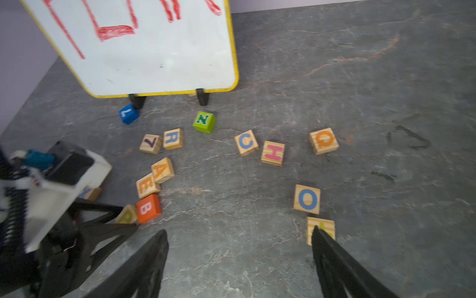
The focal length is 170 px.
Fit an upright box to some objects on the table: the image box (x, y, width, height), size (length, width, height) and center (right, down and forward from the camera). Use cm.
- green letter block: [193, 112, 23, 22], [3.0, 3.0, 2.0], [-5.7, -4.1, 29.5] cm
- wooden letter block: [139, 134, 24, 20], [3.2, 3.0, 1.6], [-15.6, -0.7, 30.5] cm

